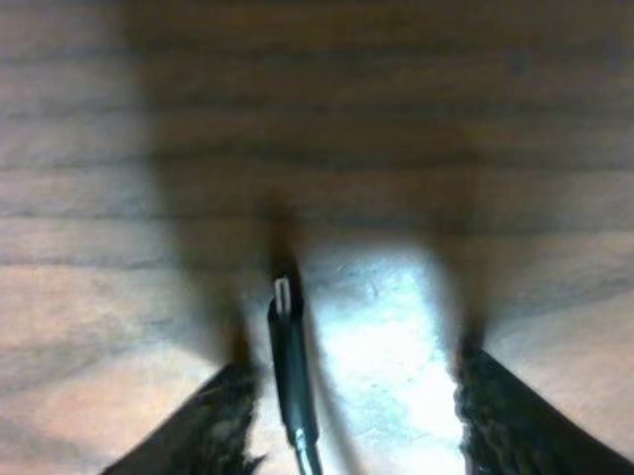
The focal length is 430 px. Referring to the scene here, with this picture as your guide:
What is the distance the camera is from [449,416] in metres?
0.102

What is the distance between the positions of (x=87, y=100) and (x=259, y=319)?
0.161 ft

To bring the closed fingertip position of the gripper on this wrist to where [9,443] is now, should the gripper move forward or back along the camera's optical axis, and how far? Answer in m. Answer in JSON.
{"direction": "forward", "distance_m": 0.021}

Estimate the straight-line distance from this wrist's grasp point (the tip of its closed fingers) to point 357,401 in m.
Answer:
0.008

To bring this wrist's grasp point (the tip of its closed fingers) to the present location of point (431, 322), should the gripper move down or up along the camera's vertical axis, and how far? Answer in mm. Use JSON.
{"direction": "up", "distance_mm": 17}

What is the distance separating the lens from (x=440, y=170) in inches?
2.73

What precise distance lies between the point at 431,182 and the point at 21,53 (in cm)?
6.4

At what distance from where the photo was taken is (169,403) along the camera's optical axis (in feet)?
0.342

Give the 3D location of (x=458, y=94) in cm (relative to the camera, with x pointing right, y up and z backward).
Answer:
(2.1, 2.2, -6.3)

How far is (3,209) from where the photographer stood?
0.078 metres

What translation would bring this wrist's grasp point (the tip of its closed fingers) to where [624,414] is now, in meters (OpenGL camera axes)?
(0.069, -0.009, -0.005)

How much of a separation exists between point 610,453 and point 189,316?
0.075 m

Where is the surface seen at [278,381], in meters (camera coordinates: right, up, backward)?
(-0.007, -0.027, -0.082)

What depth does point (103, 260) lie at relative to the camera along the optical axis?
83 mm

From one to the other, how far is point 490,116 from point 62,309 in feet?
0.291

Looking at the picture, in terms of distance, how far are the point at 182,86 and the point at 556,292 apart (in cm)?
7.7

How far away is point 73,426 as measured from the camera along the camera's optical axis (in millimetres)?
111

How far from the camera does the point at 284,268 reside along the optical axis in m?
0.081

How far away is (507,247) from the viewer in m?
0.076

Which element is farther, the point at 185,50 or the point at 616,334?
the point at 616,334

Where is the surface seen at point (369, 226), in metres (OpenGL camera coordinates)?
(0.009, 0.002, -0.076)

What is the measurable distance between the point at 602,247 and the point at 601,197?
0.011 meters

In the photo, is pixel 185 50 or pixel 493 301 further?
pixel 493 301

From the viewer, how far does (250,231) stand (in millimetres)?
78

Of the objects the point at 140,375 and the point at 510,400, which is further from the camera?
the point at 140,375
